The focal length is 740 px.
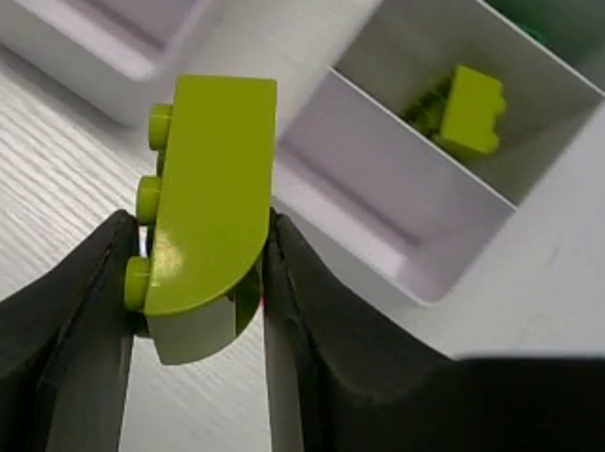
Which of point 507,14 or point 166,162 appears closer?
point 166,162

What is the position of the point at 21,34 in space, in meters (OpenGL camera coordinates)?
(-0.123, 0.083, -0.307)

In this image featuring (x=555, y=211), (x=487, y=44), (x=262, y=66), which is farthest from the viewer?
(x=555, y=211)

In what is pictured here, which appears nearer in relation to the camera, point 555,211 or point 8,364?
point 8,364

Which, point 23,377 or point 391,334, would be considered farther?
point 391,334

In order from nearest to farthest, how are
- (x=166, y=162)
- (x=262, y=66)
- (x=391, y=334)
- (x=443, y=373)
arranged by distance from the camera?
(x=443, y=373) → (x=391, y=334) → (x=166, y=162) → (x=262, y=66)

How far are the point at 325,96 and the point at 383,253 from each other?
4.01 inches

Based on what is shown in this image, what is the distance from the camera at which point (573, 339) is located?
0.398 m

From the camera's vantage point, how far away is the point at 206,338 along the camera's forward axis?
0.127m

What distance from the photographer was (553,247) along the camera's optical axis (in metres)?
0.403

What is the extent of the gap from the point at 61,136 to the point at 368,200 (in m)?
0.151

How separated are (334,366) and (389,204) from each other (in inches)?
11.20

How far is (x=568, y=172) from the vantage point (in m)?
0.414

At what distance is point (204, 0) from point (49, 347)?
22.1 centimetres

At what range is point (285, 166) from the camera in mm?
365

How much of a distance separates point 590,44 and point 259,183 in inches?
10.04

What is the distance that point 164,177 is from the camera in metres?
0.123

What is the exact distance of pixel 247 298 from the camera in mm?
125

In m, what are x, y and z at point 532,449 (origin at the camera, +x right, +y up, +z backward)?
(0.010, -0.009, -0.034)

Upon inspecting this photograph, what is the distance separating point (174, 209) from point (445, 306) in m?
0.278

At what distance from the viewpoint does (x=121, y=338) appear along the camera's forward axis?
0.380ft

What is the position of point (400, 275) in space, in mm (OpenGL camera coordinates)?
(47, -23, -370)

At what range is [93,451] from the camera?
0.094 metres
